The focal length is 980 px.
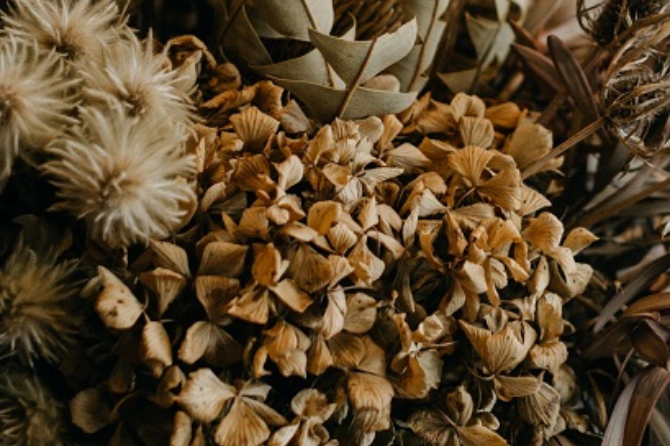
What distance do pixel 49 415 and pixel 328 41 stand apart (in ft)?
0.58

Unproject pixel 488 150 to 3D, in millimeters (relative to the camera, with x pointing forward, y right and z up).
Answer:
(385, 61, 29)

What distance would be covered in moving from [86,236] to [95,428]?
74 mm

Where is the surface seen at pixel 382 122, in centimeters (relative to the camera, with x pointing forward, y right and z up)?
(39, 2, 4)

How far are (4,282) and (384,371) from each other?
0.14m

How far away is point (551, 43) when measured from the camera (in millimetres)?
383

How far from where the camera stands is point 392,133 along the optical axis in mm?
391

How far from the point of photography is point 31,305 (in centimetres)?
38

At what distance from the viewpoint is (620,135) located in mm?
369

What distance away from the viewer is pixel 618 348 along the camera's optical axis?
390 mm

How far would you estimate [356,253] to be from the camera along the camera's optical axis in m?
0.35

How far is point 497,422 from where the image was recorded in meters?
0.38

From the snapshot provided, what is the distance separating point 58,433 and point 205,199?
105 mm

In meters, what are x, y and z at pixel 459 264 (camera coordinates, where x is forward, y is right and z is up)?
(0.36, 0.05, -0.02)

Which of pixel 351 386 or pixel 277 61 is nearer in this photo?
pixel 351 386

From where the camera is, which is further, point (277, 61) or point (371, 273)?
point (277, 61)

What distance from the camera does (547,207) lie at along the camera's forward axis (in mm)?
419

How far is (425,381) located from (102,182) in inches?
5.2

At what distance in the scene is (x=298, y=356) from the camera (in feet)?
1.16

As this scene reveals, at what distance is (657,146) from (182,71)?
190 millimetres
